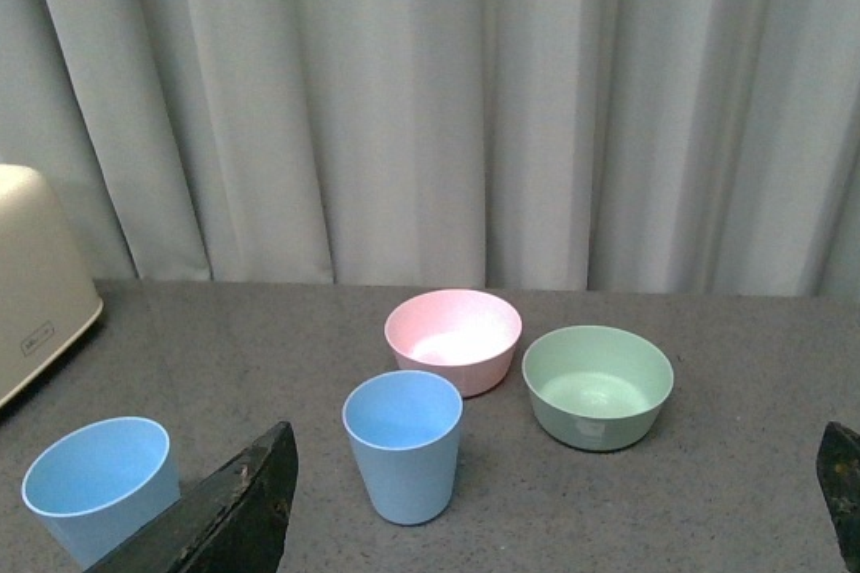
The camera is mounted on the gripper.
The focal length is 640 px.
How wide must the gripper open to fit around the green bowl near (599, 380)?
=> 0.113 meters
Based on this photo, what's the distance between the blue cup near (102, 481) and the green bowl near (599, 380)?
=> 0.373 meters
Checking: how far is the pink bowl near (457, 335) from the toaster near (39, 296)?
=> 0.370 meters
